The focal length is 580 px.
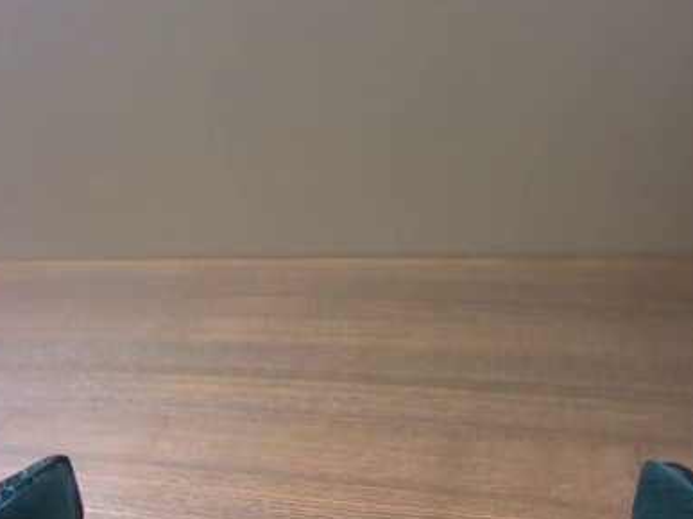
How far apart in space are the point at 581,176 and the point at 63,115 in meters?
0.549

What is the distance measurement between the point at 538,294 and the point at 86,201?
0.520 metres

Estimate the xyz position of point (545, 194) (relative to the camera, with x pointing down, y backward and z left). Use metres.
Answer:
(-0.064, -0.567, -0.196)

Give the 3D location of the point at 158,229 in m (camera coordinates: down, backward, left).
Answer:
(-0.034, -0.692, 0.220)

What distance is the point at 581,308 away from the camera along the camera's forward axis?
0.495 meters

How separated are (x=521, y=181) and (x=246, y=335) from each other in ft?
0.992

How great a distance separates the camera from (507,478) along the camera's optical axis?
0.332m

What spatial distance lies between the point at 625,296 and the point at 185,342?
39.4 centimetres

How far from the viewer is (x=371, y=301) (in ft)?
1.812

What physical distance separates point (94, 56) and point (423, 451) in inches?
20.25

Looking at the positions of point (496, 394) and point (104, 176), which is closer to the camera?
point (496, 394)

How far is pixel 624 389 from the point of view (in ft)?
1.285

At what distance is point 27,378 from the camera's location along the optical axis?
49.5 centimetres

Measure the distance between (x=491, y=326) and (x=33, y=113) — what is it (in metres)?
0.545

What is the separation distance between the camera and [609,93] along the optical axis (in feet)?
1.682

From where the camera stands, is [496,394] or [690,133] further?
[690,133]

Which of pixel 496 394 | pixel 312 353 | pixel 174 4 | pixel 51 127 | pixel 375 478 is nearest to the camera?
pixel 375 478

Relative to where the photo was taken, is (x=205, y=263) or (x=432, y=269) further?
(x=205, y=263)

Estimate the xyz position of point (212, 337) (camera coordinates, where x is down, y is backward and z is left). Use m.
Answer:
(0.070, -0.526, 0.120)

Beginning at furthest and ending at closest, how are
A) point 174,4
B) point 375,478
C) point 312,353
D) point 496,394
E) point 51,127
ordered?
point 51,127
point 174,4
point 312,353
point 496,394
point 375,478

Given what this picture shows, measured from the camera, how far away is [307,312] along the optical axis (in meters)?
0.548

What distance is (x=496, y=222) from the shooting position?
1.941ft

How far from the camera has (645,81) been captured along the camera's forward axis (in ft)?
1.645
